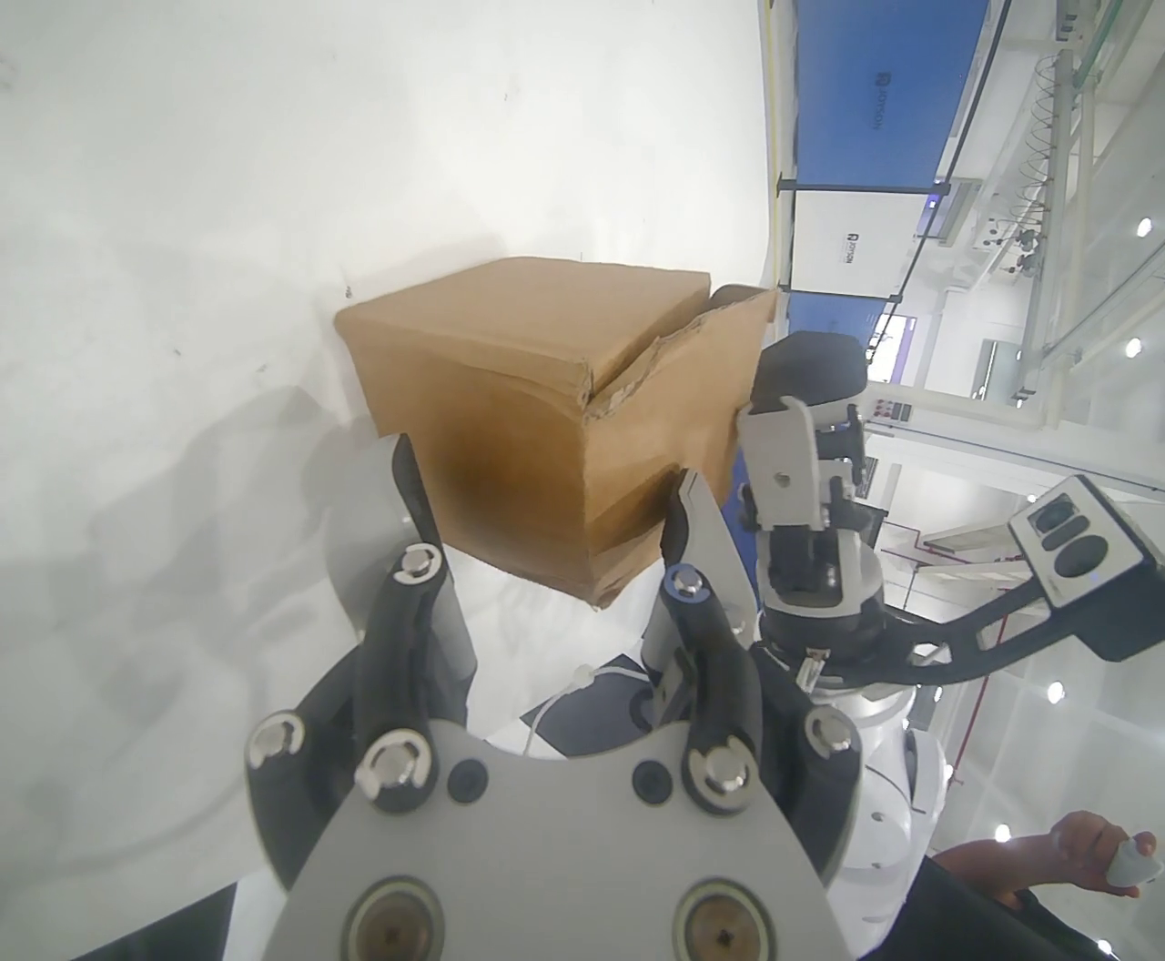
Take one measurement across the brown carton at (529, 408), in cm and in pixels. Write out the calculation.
True size ≈ 12.9 cm
Opposite edges: (354, 363), (732, 460)
Size in pixels = √((732 − 354)² + (460 − 363)²) = 390 px
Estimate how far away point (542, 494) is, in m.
0.109
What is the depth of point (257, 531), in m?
0.116
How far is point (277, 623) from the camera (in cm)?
12.8
